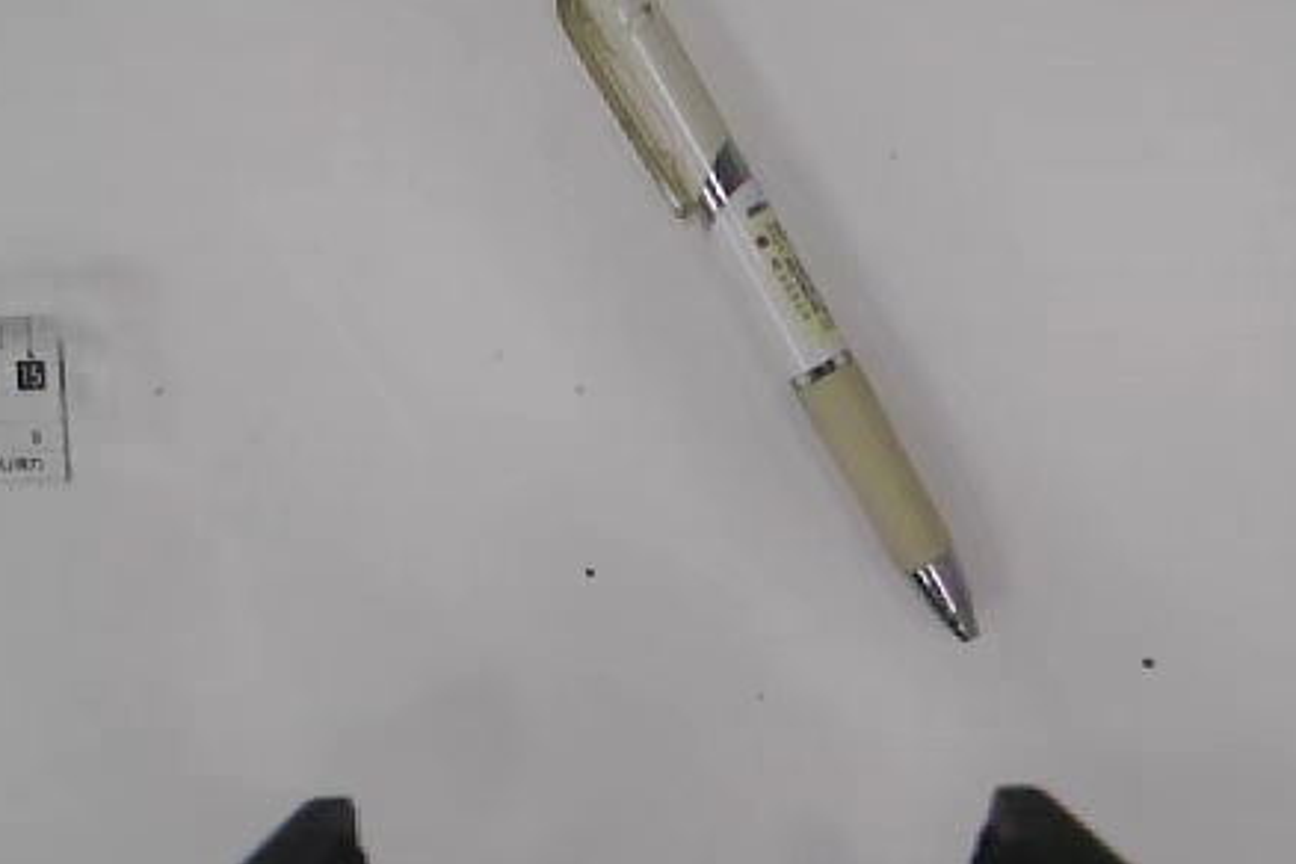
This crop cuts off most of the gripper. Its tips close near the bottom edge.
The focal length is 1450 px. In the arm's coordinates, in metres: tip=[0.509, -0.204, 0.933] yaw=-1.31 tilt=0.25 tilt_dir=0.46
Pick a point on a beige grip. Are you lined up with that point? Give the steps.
Beige grip: at (841, 406)
Going straight down, the gripper lands at: (685, 529)
Offset right in the image ~ 0.027 m
Offset up in the image ~ 0.023 m
Image right, in the arm's axes = (cos(yaw), sin(yaw)) = (cos(-1.31), sin(-1.31)) = (0.258, -0.966)
Image up, in the arm's axes = (-sin(yaw), cos(yaw)) = (0.966, 0.258)
Move = offset right * image right + offset up * image up = 0.027 * (0.258, -0.966) + 0.023 * (0.966, 0.258) = (0.029, -0.020) m
Target = tip + move = (0.509, -0.204) + (0.029, -0.020) = (0.538, -0.224) m
Distance to move = sqrt(0.029**2 + (-0.020)**2) = 0.035 m
Lined up (within 0.02 m)? 0.035 >= 0.02, so no
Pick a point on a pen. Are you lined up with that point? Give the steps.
Pen: at (619, 31)
Going straight down, the gripper lands at: (685, 529)
Offset right in the image ~ -0.011 m
Offset up in the image ~ 0.085 m
Image right, in the arm's axes = (cos(yaw), sin(yaw)) = (cos(-1.31), sin(-1.31)) = (0.258, -0.966)
Image up, in the arm's axes = (-sin(yaw), cos(yaw)) = (0.966, 0.258)
Move = offset right * image right + offset up * image up = -0.011 * (0.258, -0.966) + 0.085 * (0.966, 0.258) = (0.079, 0.033) m
Target = tip + move = (0.509, -0.204) + (0.079, 0.033) = (0.588, -0.171) m
Distance to move = sqrt(0.079**2 + 0.033**2) = 0.086 m
Lined up (within 0.02 m)? 0.086 >= 0.02, so no
